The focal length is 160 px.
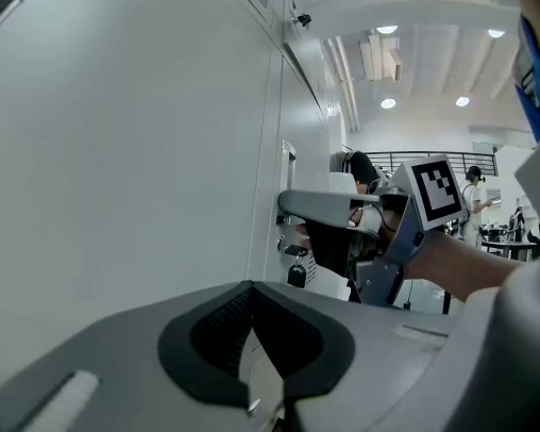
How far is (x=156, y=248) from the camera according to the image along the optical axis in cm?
7.6

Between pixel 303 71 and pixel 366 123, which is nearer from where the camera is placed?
pixel 303 71

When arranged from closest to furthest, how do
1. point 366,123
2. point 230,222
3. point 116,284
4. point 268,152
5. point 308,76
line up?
point 116,284 → point 230,222 → point 268,152 → point 308,76 → point 366,123

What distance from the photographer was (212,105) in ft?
0.32

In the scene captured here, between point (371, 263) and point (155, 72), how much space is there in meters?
0.23

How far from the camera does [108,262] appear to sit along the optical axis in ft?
0.18

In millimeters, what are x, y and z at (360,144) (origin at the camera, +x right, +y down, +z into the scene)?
(3533, -2684, 5457)

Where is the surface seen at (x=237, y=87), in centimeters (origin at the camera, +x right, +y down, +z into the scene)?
(-2.6, -11.2, 11.4)

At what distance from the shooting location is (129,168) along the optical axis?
59 mm

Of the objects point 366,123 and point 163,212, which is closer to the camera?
point 163,212

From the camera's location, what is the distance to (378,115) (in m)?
4.83

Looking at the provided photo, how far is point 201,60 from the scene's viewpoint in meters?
0.08

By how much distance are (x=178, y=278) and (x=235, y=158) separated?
0.10 meters

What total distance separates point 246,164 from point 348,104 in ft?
21.37

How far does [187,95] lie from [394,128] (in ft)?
23.45

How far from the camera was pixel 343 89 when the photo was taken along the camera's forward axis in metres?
4.05

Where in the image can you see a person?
(473, 185)

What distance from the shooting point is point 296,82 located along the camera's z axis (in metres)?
0.22

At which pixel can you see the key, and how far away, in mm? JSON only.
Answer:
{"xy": [298, 277], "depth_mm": 214}
